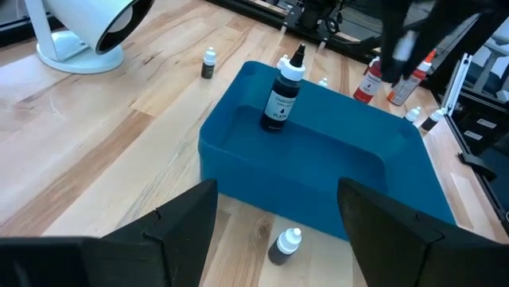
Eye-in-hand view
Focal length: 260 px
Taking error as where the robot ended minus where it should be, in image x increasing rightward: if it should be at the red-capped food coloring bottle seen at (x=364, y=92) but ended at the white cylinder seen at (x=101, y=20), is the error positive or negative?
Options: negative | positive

negative

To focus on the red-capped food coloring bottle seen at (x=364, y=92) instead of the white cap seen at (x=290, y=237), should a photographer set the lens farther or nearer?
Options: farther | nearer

farther

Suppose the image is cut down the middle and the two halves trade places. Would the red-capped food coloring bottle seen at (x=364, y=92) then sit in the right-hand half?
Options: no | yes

no

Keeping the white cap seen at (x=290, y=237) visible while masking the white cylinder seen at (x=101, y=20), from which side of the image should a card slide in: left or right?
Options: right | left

left

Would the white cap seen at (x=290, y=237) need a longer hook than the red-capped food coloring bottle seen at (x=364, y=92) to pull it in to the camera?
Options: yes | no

no

